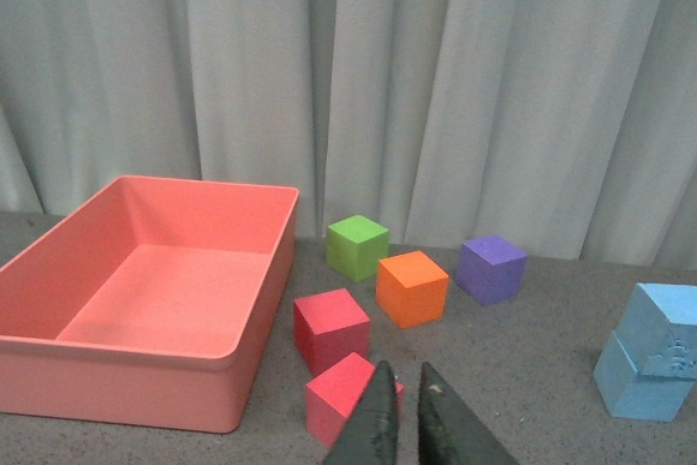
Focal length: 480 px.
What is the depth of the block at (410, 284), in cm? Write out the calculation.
Actual size ≈ 8.6 cm
Edge pixels: (402, 253), (422, 322)
Apparent size = √((422 - 402)² + (322 - 253)²) = 72 px
Distance from the camera = focal length · actual size / apparent size = 480 · 8.6 / 72 = 57.3 cm
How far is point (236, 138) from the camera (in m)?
0.671
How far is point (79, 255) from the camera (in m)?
0.550
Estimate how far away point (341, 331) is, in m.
0.464
